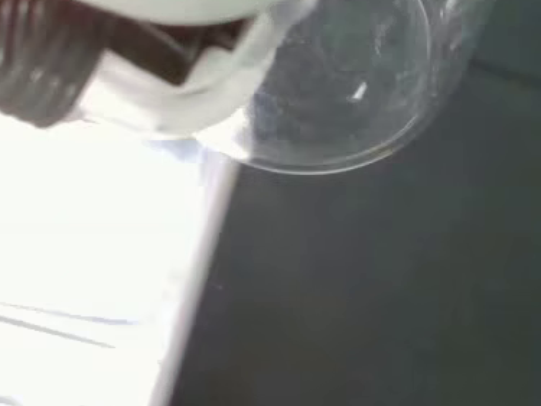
Let me know the depth of pixel x=414, y=376. Answer in cm. A rough figure will do. 34 cm
Camera distance of pixel x=437, y=187? Answer in cm. A rough figure will do. 37 cm
Compute the depth of pixel x=280, y=348 in camera coordinates. Answer in cm. A rough figure will do. 34 cm
Please estimate how far pixel x=85, y=351 lies from pixel x=518, y=64. Answer in cm. A rough figure will do. 22 cm
Estimate how far from the lens pixel x=155, y=291 is. Answer in cm. A rough figure will do. 32 cm
More than 24 cm between the camera and pixel x=299, y=377? yes
Work out how far pixel x=518, y=64 is from the camera's viewpoint. Answer in cm. A rough figure will do. 39 cm
